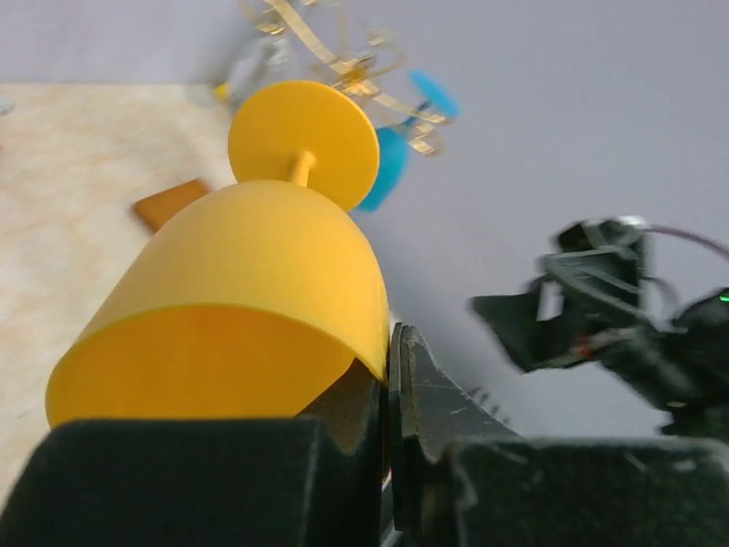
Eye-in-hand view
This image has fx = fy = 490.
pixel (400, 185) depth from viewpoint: 87 cm
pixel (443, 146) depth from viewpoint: 80 cm
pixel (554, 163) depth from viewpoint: 72 cm
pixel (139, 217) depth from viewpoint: 64 cm
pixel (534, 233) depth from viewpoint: 77 cm
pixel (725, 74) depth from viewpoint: 58 cm
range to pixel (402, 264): 91 cm
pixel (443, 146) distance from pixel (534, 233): 20 cm
